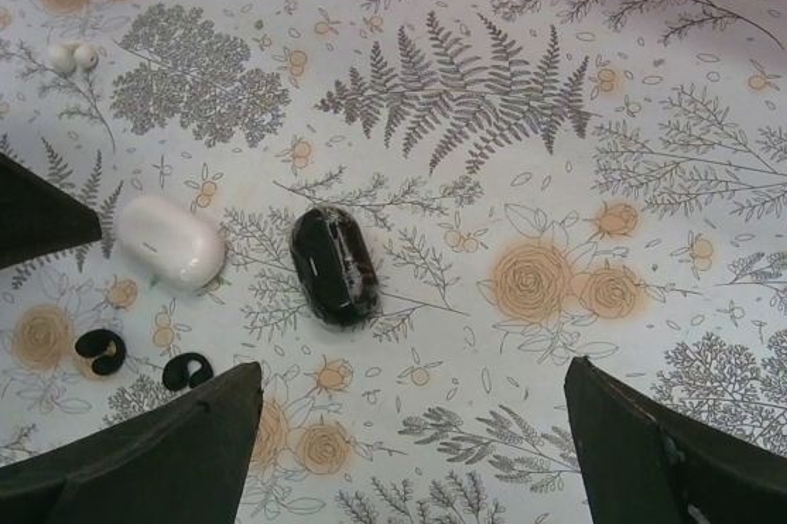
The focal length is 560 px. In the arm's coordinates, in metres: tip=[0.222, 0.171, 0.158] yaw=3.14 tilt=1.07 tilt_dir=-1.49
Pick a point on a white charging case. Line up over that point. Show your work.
White charging case: at (158, 233)
Spot straight below the gripper: (460, 393)
Gap right in the picture ≈ -0.162 m
Gap up in the picture ≈ 0.086 m
Picture right, in the arm's axes = (cos(yaw), sin(yaw)) = (cos(3.14), sin(3.14)) = (-1.000, 0.002)
Picture up, in the arm's axes = (-sin(yaw), cos(yaw)) = (-0.002, -1.000)
Move = gap right × picture right + gap up × picture up = -0.162 × (-1.000, 0.002) + 0.086 × (-0.002, -1.000) = (0.162, -0.086) m
New position = tip + move = (0.222, 0.171) + (0.162, -0.086) = (0.384, 0.085) m
Distance to move = √(0.162² + (-0.086)²) = 0.183 m
Lined up before moving (within 0.02 m)? 0.183 ≥ 0.02, so no
